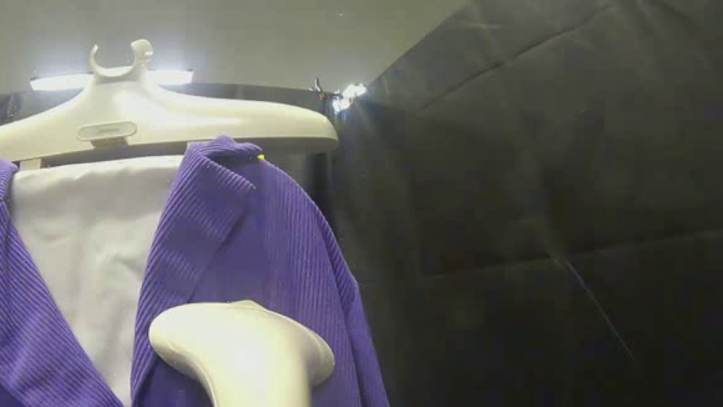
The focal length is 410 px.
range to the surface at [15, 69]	183.3cm.
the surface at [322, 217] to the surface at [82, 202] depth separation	6.9cm.
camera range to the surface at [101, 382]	17.7cm.
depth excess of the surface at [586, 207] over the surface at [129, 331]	32.9cm.
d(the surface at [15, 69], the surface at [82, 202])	275.7cm.
